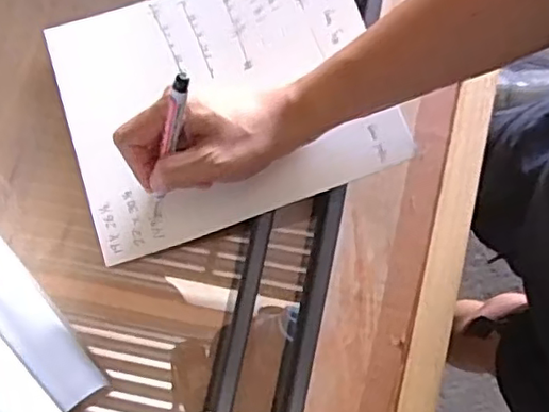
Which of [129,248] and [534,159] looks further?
[534,159]

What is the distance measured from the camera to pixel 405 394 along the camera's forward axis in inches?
19.78

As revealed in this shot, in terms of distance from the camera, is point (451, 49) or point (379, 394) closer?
point (451, 49)

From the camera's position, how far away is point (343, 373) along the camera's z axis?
0.502m

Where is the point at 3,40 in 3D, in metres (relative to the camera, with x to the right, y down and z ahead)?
(-0.230, -0.140, 0.554)

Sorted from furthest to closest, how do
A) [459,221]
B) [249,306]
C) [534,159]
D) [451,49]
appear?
[534,159], [459,221], [249,306], [451,49]

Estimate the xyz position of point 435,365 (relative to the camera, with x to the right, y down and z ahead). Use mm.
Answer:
(122, 122, 511)

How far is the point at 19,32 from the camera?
1.841ft

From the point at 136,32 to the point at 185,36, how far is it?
0.041m

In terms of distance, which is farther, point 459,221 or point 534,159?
point 534,159

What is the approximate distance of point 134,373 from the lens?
0.486 meters

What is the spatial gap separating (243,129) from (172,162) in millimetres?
51

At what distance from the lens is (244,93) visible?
525 millimetres

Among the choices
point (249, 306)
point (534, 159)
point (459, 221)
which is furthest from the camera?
point (534, 159)

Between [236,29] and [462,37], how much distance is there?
0.606 ft

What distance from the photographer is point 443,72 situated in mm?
447

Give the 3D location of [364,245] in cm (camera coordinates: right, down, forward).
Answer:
(7.0, 3.2, 53.1)

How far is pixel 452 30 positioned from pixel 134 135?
20.7cm

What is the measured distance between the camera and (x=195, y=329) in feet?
1.663

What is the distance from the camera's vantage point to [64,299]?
500mm

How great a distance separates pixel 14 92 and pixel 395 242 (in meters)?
0.338

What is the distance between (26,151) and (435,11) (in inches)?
12.93

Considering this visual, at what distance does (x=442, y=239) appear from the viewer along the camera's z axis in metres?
0.542
